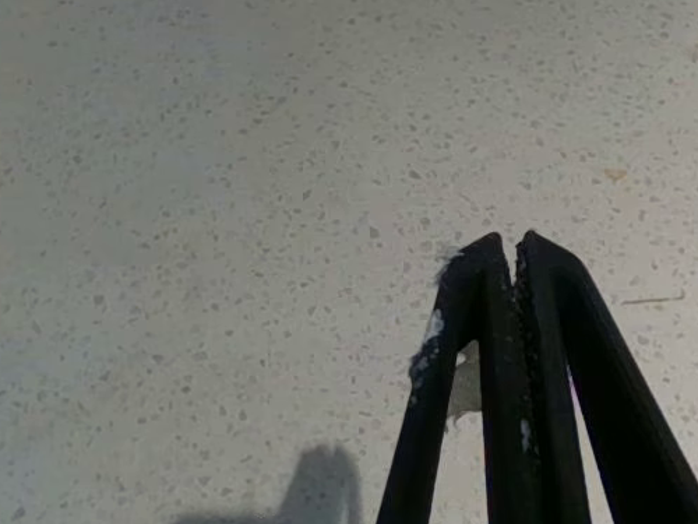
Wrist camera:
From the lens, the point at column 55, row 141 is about 42 cm away.
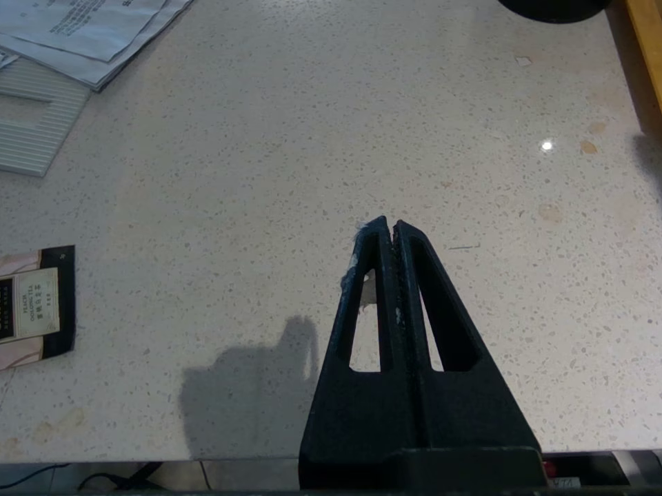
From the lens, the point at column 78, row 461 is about 31 cm away.
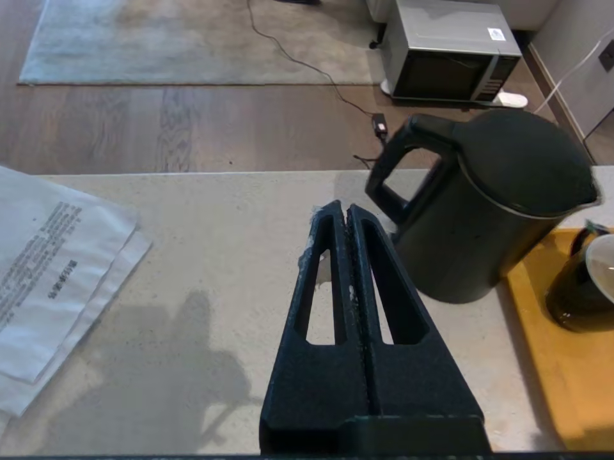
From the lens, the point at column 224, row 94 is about 182 cm away.
